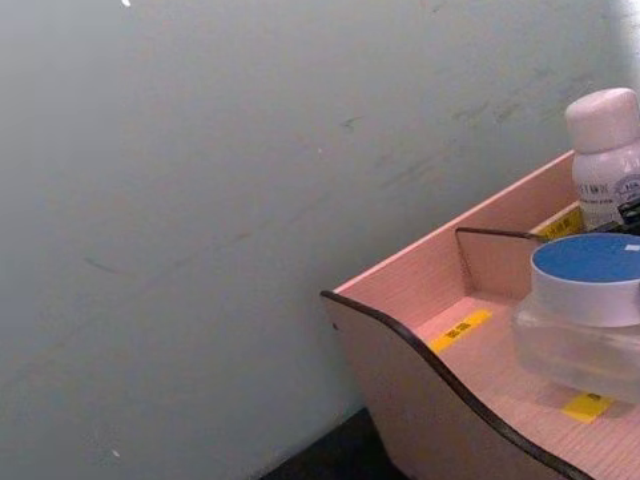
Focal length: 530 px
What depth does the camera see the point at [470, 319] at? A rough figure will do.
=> It's roughly 36 cm from the lens.
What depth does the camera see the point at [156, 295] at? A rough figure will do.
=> It's roughly 39 cm from the lens.
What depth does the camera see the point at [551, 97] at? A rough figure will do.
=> It's roughly 48 cm from the lens.
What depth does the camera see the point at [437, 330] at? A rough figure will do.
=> It's roughly 37 cm from the lens.
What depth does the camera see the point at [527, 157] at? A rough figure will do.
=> It's roughly 48 cm from the lens.
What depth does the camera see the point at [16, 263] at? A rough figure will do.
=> It's roughly 34 cm from the lens.
